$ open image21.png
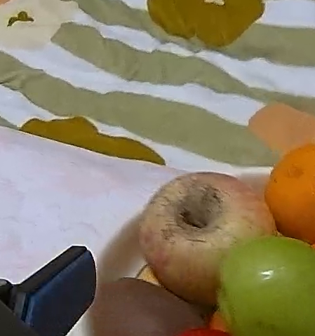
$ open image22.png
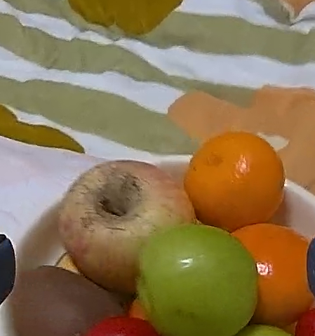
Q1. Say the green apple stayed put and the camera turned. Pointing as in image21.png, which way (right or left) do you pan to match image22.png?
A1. Right.

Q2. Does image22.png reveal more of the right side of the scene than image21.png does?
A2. Yes.

